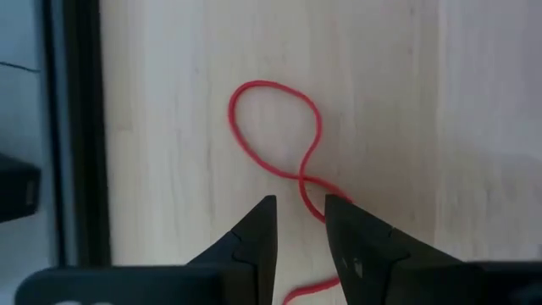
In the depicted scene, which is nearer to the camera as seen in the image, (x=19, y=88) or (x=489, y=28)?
(x=489, y=28)

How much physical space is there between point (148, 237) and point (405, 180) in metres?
0.123

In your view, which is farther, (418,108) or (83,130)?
(83,130)

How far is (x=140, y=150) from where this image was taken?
13.7 cm

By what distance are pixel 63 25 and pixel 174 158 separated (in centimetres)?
8.4

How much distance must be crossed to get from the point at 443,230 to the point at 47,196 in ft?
0.600

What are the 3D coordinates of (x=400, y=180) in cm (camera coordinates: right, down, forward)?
(4.8, 0.9, 10.3)

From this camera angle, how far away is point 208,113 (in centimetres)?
12.4

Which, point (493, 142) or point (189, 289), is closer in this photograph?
point (189, 289)

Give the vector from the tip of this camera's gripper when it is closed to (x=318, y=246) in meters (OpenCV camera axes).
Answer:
(0.009, 0.019, 0.005)

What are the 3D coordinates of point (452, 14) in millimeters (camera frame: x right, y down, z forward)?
(63, -49, 95)

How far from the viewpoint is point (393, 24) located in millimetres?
101

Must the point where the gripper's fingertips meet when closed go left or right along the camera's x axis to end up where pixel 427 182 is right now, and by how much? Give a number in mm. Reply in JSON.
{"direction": "right", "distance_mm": 47}

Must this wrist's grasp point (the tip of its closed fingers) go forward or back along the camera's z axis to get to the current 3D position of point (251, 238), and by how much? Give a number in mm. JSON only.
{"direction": "back", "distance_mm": 40}

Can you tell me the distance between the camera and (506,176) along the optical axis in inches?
3.68

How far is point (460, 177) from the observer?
0.320ft

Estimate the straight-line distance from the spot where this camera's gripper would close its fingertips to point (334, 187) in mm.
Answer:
16

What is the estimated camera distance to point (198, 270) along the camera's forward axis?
0.114 feet

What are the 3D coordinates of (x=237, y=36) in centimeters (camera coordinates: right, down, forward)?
(-1.5, -5.2, 11.8)

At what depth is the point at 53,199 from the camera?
138mm

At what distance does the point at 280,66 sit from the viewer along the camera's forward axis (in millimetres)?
114

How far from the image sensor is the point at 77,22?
136 millimetres

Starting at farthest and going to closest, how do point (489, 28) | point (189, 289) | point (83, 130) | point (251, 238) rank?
point (83, 130) → point (489, 28) → point (251, 238) → point (189, 289)

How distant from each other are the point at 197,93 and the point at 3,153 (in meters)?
0.123

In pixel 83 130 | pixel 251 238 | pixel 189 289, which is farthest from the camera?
pixel 83 130
